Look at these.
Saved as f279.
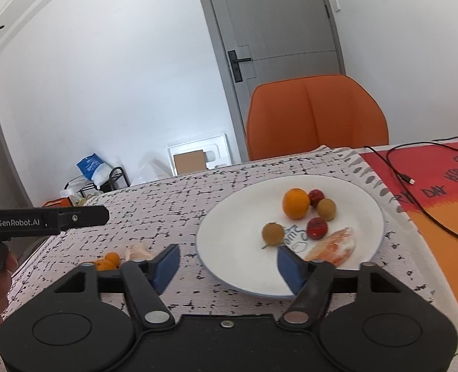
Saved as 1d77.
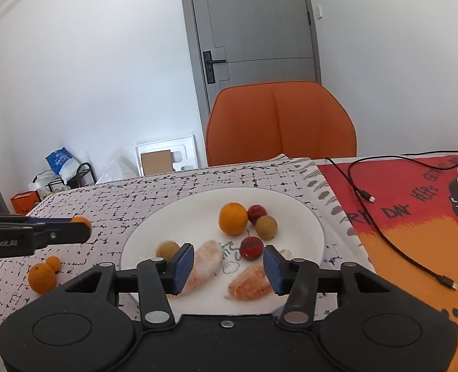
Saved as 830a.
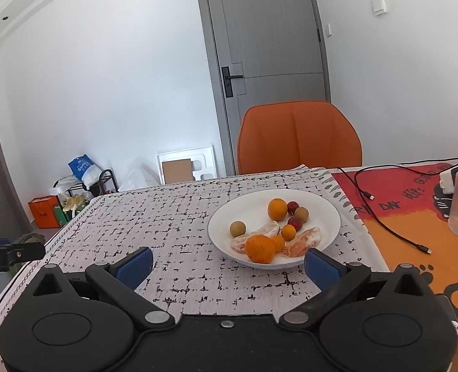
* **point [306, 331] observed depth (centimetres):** 5
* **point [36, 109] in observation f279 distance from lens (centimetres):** 171
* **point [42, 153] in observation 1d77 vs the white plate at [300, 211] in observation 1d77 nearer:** white plate at [300, 211] in observation 1d77
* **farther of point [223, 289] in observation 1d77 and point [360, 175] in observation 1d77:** point [360, 175] in observation 1d77
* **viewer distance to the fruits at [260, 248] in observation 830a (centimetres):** 30
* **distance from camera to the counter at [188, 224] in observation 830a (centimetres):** 44
